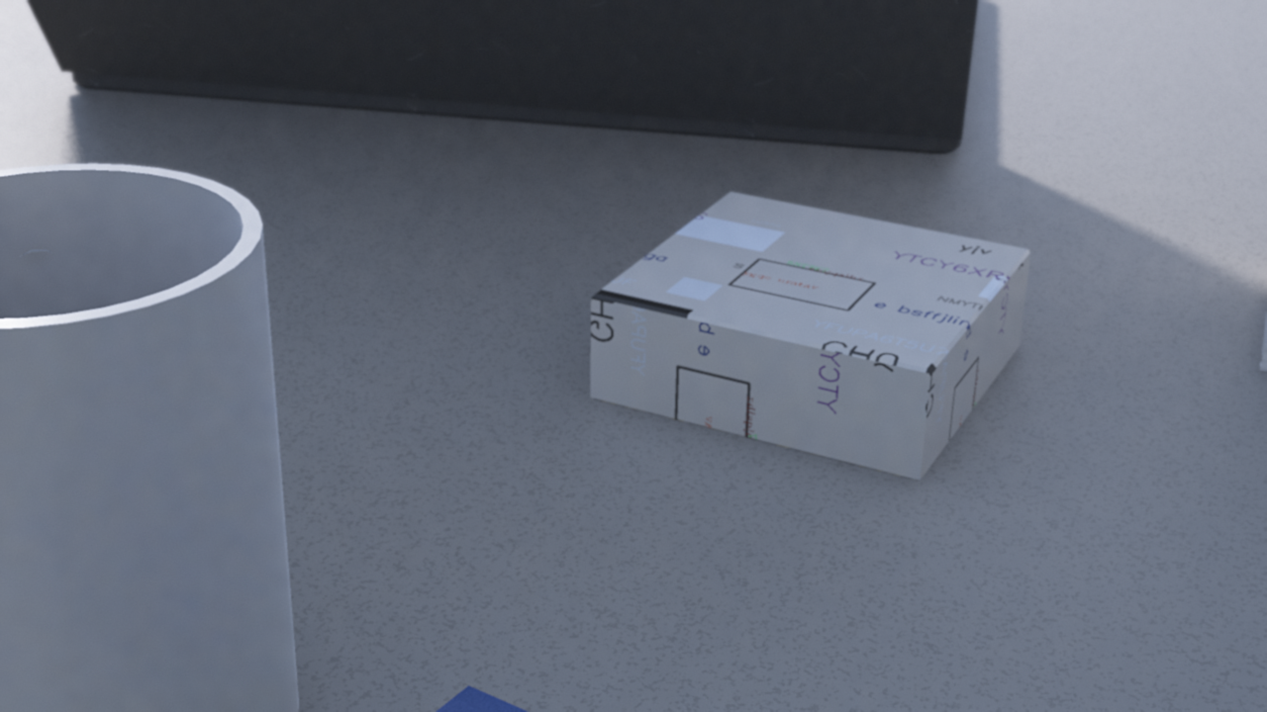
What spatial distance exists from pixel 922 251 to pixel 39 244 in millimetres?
230

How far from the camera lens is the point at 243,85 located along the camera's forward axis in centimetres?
64.9

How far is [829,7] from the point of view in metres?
0.568

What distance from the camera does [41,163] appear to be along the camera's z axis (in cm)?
59.1

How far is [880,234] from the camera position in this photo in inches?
18.57

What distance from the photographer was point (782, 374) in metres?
0.418

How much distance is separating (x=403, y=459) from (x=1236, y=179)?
0.324 meters

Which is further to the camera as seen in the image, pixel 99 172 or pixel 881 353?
pixel 881 353

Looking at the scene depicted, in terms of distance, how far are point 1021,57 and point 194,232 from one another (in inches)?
18.98

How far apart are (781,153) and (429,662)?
0.310 meters

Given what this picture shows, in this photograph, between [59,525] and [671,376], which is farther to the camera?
[671,376]

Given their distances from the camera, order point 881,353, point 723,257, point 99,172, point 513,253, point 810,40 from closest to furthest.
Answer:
point 99,172 → point 881,353 → point 723,257 → point 513,253 → point 810,40

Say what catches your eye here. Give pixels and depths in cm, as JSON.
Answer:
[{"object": "box", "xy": [812, 330], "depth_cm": 41.7}]

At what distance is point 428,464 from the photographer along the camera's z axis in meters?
0.416

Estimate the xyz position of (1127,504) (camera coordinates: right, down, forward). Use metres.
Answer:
(0.112, 0.034, 0.405)

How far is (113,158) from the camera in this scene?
1.958ft

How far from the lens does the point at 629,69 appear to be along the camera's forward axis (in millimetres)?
608

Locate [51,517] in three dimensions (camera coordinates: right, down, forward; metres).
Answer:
(-0.087, 0.024, 0.269)
